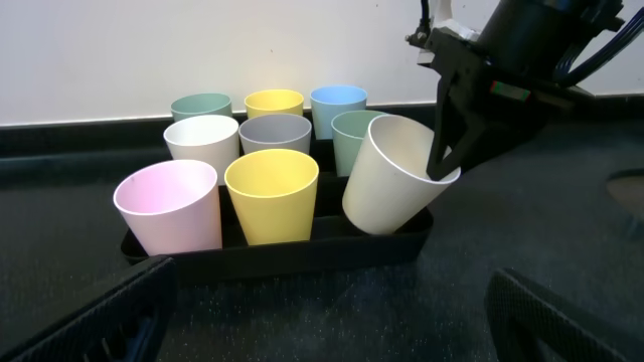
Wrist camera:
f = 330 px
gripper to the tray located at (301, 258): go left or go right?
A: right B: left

B: left

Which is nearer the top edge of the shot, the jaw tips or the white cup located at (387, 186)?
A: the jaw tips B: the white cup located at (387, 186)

B: the white cup located at (387, 186)

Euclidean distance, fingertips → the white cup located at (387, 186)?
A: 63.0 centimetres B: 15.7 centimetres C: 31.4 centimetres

B: 15.7 centimetres

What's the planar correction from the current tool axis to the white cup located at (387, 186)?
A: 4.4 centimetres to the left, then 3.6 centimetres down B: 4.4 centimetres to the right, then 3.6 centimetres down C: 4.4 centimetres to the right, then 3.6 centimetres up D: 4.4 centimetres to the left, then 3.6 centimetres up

B: 4.4 centimetres to the right, then 3.6 centimetres down

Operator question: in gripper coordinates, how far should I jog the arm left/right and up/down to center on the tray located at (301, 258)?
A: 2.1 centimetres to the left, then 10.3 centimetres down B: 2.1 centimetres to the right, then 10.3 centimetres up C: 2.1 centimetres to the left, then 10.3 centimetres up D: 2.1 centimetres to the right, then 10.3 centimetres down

A: 2.1 centimetres to the left, then 10.3 centimetres down

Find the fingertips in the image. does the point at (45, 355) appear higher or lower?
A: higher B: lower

B: lower

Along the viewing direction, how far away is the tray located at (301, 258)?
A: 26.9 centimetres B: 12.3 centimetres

A: 26.9 centimetres

